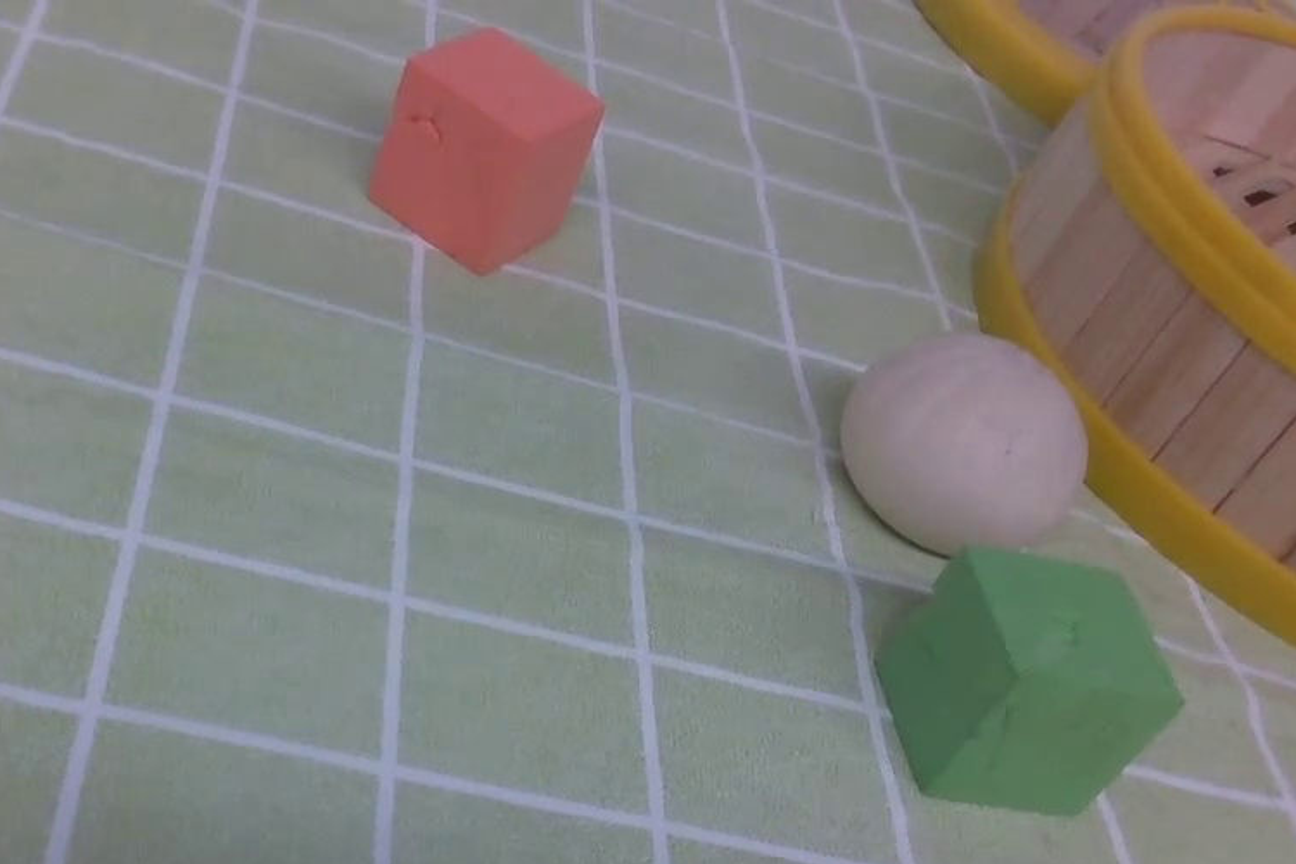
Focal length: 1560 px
Question: What gripper opening do I need for the green cube near column 1032, row 693?
Answer: 2.2 in

